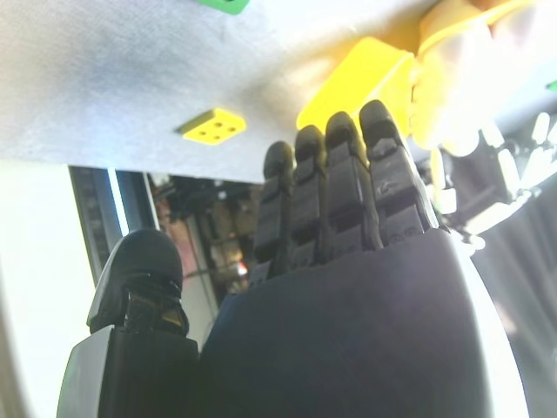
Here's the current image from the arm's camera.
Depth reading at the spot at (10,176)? 0.378 m.
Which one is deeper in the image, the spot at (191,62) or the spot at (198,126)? The spot at (198,126).
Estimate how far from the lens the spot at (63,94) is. 0.171 m.
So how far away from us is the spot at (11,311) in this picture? 0.375 m.
